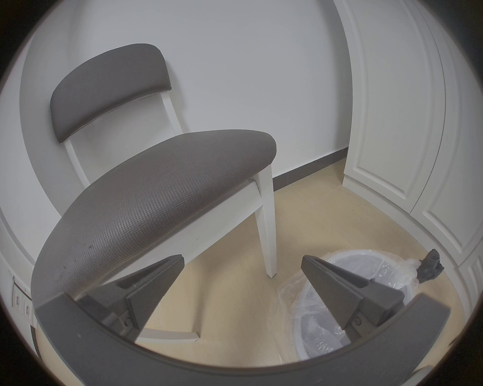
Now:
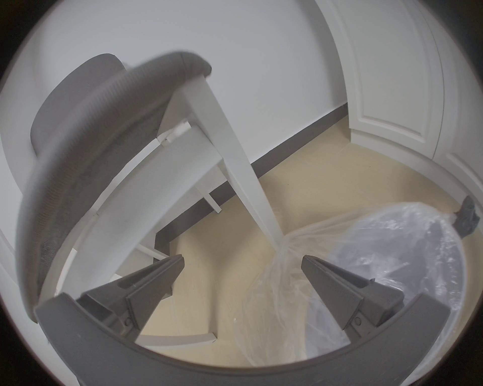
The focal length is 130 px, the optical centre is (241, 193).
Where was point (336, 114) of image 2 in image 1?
[335, 156]
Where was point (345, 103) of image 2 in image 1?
[345, 147]
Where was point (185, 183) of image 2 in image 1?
[239, 218]
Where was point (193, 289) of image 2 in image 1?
[181, 290]
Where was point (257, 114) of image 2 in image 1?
hidden
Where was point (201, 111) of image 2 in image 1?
[262, 176]
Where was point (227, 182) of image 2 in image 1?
hidden
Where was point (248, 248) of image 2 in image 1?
[238, 261]
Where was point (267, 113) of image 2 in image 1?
[278, 145]
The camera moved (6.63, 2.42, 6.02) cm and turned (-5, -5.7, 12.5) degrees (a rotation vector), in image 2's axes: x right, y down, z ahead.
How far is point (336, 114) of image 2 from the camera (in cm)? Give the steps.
Match in image 1: (335, 156)
Lens distortion: too large to triangulate
Estimated depth ≈ 66.6 cm
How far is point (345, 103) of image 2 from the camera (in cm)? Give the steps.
Match in image 1: (345, 147)
Lens distortion: too large to triangulate
Estimated depth ≈ 64.7 cm
